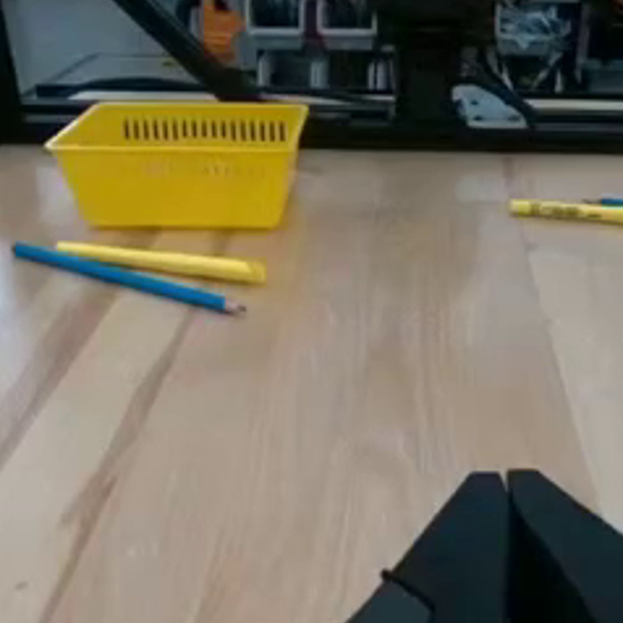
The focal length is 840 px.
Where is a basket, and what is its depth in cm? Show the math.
Location: (171, 163)
Opposite edges: (61, 164), (294, 164)
Size in pixels = 294 - 61 = 233 px
Physical size: about 14.3 cm
Depth = focal length * physical size / size in pixels = 840 * 14.3 / 233 = 51.6 cm
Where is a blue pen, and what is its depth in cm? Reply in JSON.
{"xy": [43, 255], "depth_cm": 49.8}
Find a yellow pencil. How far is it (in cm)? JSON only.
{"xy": [200, 265], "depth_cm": 48.4}
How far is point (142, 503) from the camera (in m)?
0.317
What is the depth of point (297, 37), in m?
2.230
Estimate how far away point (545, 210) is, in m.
0.583
